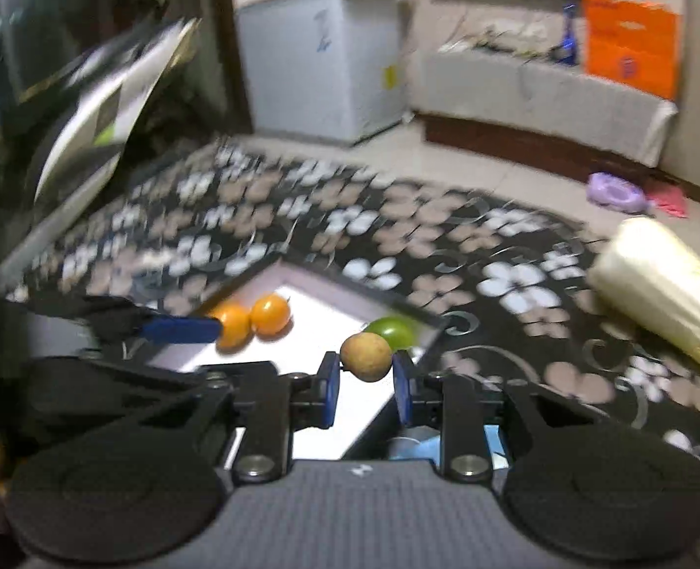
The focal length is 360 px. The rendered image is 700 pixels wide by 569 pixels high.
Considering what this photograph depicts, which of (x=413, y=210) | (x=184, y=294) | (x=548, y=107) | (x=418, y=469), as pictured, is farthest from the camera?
(x=548, y=107)

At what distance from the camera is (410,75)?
6.342 ft

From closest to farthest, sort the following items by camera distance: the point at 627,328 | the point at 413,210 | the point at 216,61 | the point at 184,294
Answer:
the point at 627,328 < the point at 184,294 < the point at 413,210 < the point at 216,61

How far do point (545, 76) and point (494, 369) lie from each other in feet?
4.89

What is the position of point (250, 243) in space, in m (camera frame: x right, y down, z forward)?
(-0.118, -0.048, 0.421)

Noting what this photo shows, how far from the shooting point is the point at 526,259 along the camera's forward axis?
0.35 meters

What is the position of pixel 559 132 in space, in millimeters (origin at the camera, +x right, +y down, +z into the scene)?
(908, -659, 1304)

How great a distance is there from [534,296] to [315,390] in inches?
10.88

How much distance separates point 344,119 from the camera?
174.6 cm

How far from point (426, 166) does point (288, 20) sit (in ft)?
3.55

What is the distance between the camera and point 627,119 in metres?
1.05

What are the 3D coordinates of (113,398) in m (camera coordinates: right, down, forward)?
(-0.091, 0.044, 0.114)

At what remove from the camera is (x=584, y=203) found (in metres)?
1.26

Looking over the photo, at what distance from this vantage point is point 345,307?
0.31m

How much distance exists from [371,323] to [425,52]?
5.453 ft

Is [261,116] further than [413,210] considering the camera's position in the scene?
Yes

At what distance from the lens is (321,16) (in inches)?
55.57

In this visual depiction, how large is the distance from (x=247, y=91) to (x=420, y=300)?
2.23 m

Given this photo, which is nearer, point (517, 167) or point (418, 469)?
point (418, 469)

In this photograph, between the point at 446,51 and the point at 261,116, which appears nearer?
the point at 446,51

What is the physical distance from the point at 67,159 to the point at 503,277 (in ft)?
3.83

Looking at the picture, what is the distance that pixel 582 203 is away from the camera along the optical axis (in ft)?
4.13

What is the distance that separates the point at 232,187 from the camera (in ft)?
1.79
